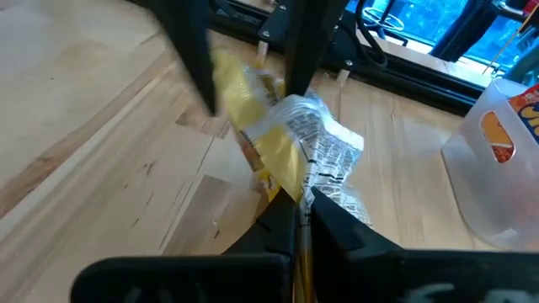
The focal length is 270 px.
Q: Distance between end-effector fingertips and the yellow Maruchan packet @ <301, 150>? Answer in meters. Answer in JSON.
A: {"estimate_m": 0.022}
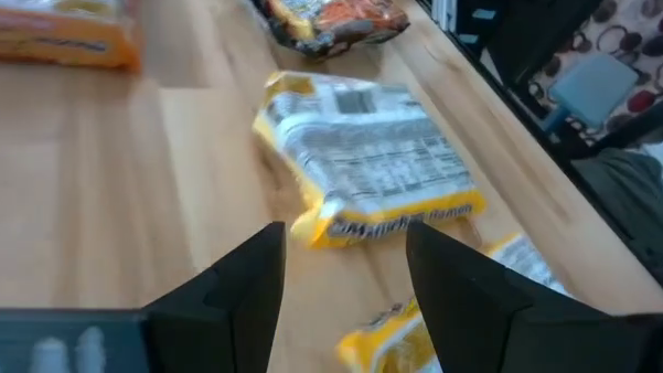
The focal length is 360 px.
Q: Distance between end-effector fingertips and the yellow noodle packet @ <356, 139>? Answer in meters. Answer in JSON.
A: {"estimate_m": 0.104}
